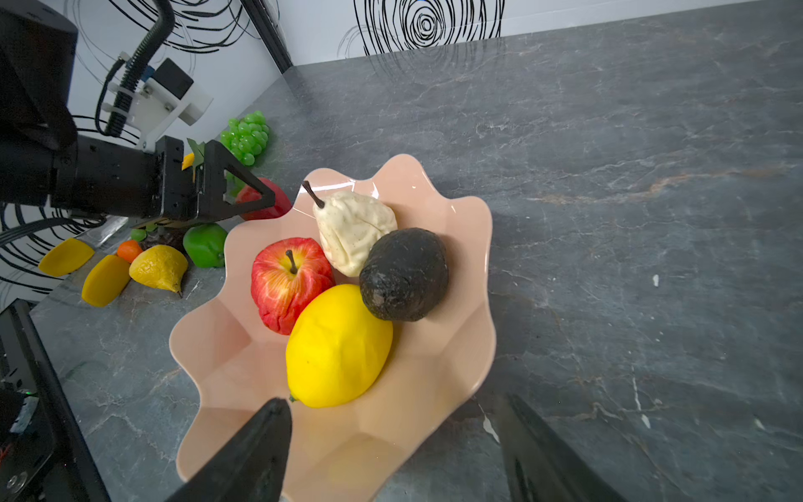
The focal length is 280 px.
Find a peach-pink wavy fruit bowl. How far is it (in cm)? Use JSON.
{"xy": [352, 441], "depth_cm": 17.1}
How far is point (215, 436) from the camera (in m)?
0.175
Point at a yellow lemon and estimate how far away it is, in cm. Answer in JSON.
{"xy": [338, 346], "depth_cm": 17.8}
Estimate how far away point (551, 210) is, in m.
0.254
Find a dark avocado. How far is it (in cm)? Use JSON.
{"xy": [405, 270], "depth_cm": 16.2}
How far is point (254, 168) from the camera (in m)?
0.487
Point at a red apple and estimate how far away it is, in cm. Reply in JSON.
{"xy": [291, 272], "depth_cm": 21.6}
